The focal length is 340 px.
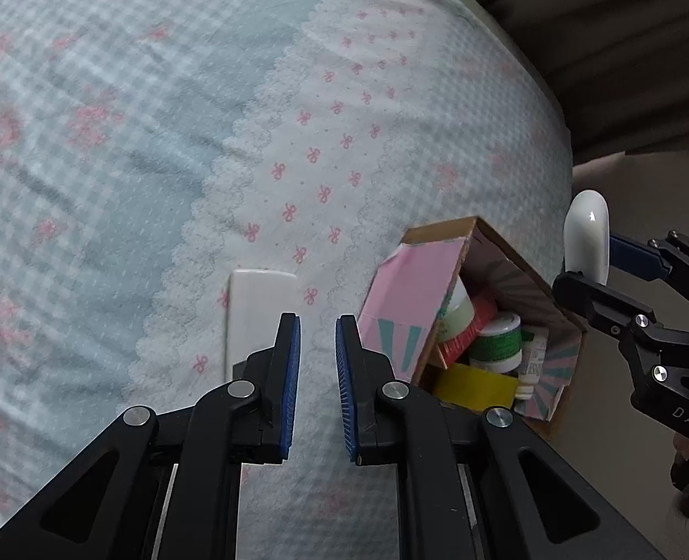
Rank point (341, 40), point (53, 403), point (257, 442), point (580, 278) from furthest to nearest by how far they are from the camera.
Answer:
1. point (341, 40)
2. point (53, 403)
3. point (580, 278)
4. point (257, 442)

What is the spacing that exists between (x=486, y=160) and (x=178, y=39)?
0.420m

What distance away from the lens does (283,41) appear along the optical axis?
300mm

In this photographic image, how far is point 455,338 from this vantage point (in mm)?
347

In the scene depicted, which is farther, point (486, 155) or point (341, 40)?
point (486, 155)

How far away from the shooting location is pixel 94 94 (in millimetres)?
216

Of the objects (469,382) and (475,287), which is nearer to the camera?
(469,382)

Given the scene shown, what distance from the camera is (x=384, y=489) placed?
1.162 feet

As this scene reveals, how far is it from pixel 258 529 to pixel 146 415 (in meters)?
0.326

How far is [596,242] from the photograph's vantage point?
0.132 m

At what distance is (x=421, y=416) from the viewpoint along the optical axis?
2.85 inches

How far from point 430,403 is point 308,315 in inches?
9.82

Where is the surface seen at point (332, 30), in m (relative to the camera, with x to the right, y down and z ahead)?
(-0.008, -0.291, 0.327)

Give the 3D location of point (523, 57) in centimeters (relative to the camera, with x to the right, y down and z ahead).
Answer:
(39.5, -45.4, 54.2)

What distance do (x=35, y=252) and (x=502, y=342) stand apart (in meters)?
0.475

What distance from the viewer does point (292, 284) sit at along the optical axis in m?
0.313

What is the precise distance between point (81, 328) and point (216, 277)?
131 millimetres

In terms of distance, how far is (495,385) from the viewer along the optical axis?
319 mm

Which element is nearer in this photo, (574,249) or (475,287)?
(574,249)

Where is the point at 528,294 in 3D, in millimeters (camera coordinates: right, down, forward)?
(225, 22, 375)

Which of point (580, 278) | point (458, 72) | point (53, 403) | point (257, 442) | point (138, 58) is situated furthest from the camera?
point (458, 72)

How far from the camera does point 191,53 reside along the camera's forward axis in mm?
256

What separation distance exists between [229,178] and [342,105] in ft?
0.486
